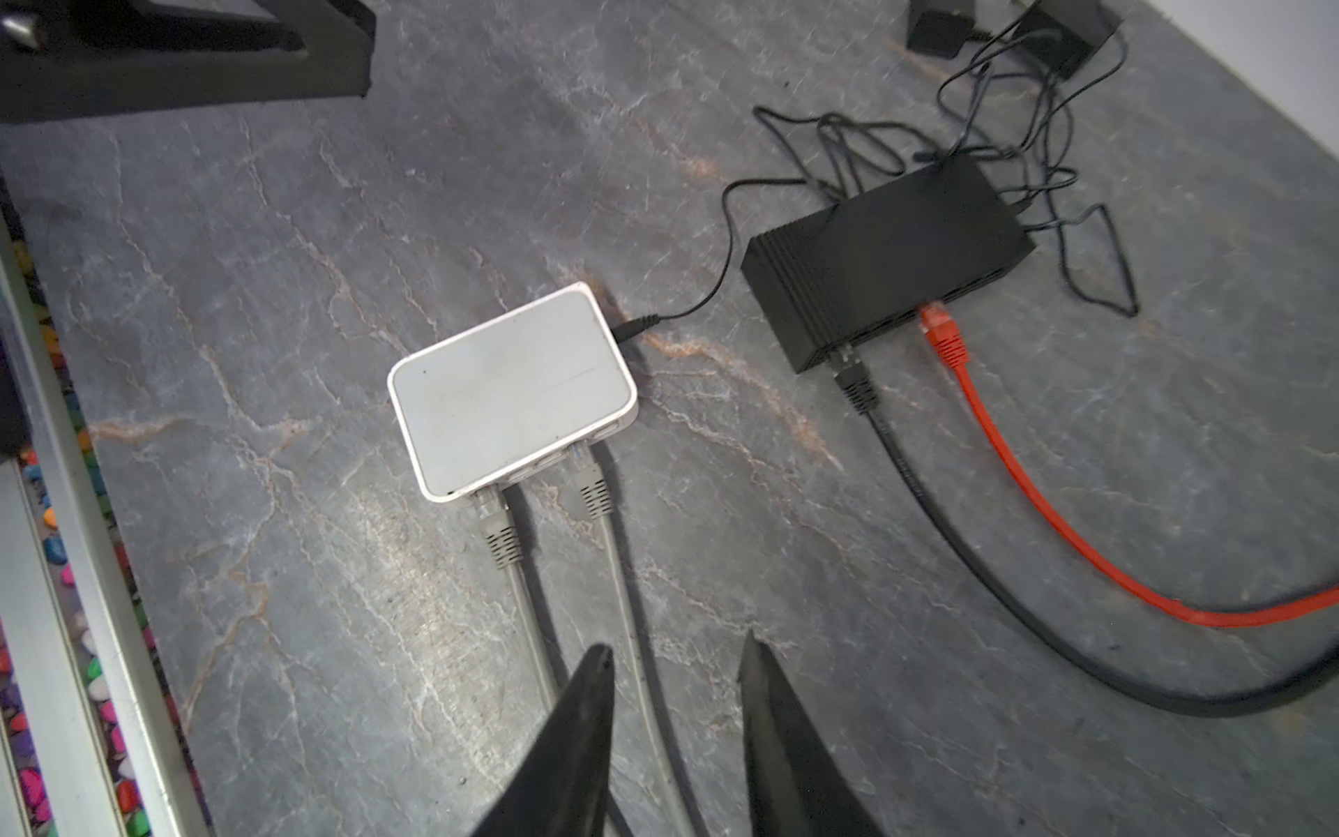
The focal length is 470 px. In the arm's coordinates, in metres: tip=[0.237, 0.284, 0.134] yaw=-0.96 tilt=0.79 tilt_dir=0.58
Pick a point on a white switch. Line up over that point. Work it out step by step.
White switch: pixel (508, 391)
Where the gripper would land: (664, 613)
Offset right in the picture ≈ -0.074 m
Offset up in the picture ≈ 0.093 m
Picture right, in the arm's axes = (cos(yaw), sin(yaw)) = (cos(-0.96), sin(-0.96)) = (0.574, -0.819)
Picture up, in the arm's axes = (-sin(yaw), cos(yaw)) = (0.819, 0.574)
Move = offset right × picture right + offset up × picture up = -0.074 × (0.574, -0.819) + 0.093 × (0.819, 0.574) = (0.034, 0.114) m
Goal = tip + move = (0.237, 0.284) + (0.034, 0.114) = (0.271, 0.398) m
Length of the move = √(0.034² + 0.114²) = 0.119 m
Lined up to begin with (within 0.02 m)? 0.119 ≥ 0.02, so no
